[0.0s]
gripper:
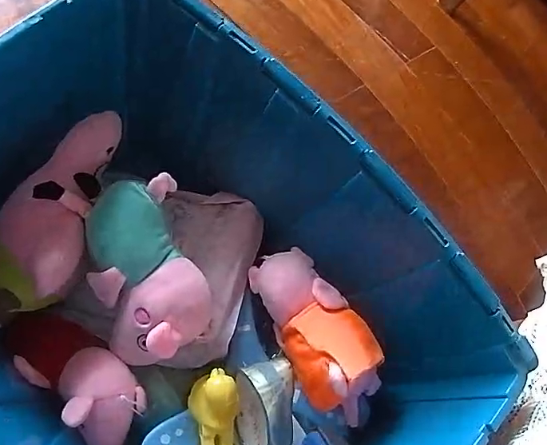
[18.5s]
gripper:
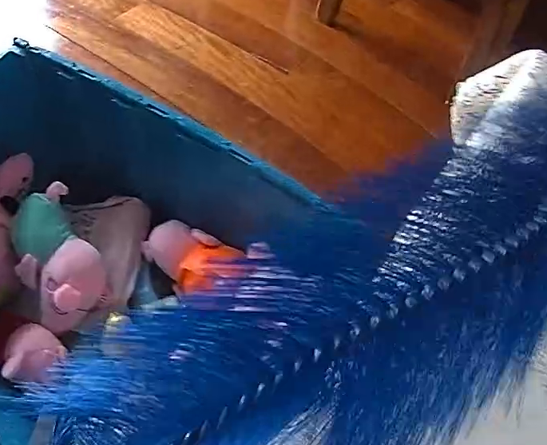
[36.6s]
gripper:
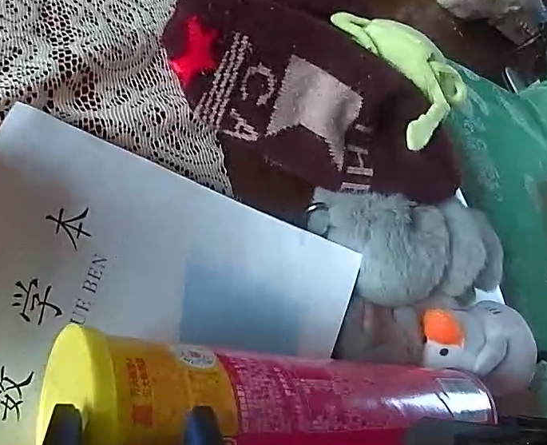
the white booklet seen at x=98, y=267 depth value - 0.191m
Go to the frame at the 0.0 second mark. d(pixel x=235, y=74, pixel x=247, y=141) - 0.080m
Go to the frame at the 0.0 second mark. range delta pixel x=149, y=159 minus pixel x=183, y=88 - 0.083m
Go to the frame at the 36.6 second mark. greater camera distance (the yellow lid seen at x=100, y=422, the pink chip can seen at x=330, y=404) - The pink chip can
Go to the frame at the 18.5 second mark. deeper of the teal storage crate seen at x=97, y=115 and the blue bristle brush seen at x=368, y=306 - The teal storage crate
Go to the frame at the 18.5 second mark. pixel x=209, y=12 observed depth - 1.191m
